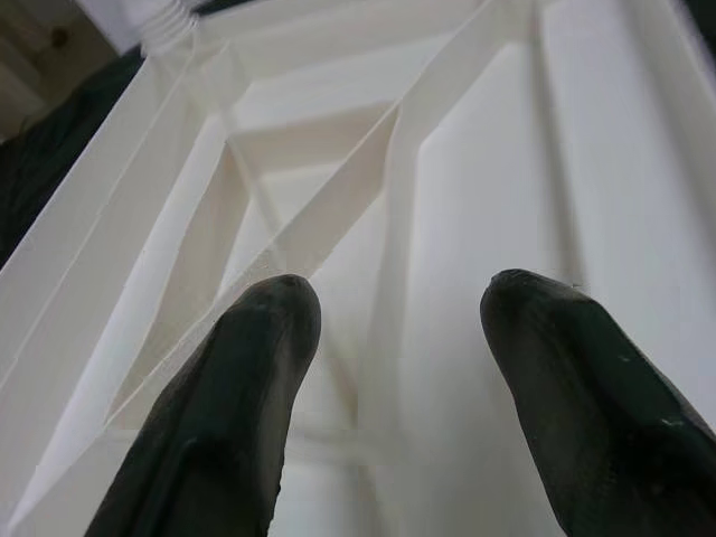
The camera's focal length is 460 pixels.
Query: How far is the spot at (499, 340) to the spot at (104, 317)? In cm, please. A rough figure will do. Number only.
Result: 17
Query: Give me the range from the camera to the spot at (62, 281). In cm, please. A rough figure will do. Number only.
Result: 19
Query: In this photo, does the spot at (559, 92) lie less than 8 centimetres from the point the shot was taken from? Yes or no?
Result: No
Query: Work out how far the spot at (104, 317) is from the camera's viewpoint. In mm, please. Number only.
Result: 195
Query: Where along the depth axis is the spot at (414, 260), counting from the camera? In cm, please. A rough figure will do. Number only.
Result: 16
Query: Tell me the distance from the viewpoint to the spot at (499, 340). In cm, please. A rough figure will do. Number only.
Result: 9
